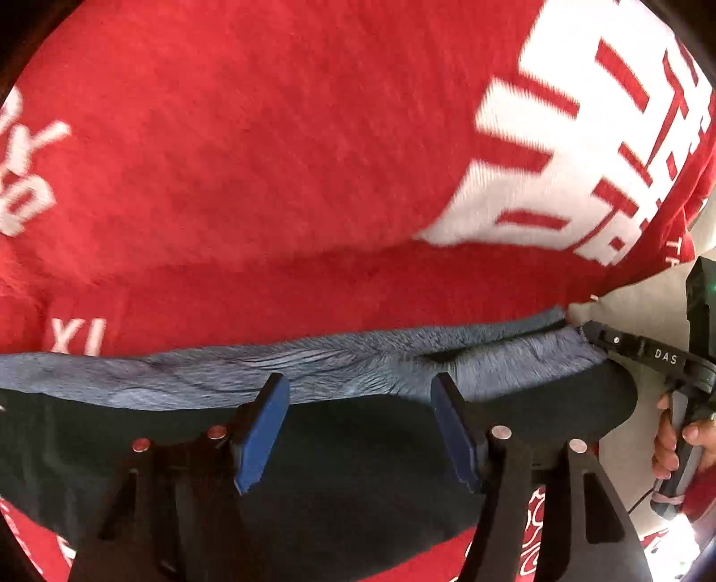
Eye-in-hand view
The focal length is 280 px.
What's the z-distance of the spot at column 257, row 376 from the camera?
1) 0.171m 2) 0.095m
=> 1) 0.171m
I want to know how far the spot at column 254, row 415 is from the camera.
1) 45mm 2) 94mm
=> 2) 94mm
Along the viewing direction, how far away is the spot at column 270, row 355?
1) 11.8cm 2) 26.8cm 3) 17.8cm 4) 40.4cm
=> 3) 17.8cm
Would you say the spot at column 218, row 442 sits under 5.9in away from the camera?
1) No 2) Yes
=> 2) Yes
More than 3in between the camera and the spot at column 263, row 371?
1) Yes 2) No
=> 1) Yes
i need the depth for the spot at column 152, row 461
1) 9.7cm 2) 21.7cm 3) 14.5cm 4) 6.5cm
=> 4) 6.5cm
